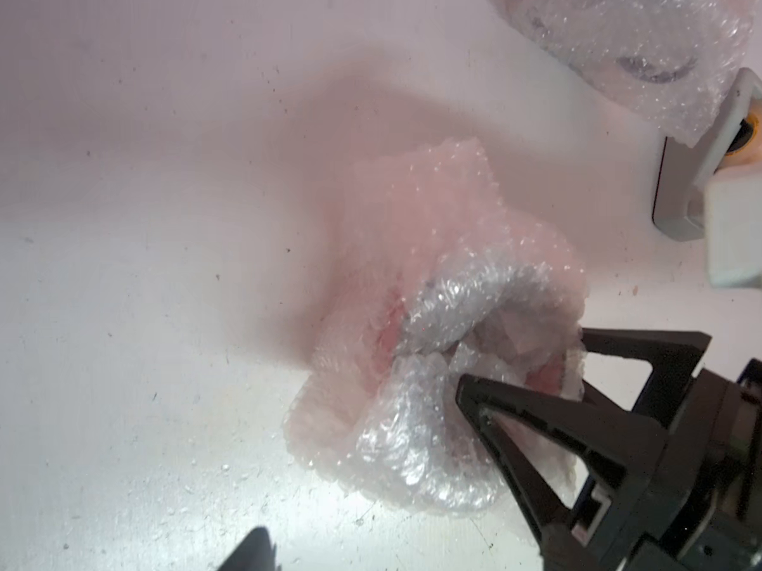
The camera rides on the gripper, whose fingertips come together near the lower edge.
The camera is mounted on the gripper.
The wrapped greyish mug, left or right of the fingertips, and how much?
0.120 m right.

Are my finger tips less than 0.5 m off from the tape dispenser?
Yes.

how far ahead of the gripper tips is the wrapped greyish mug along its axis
Around 0.199 m.

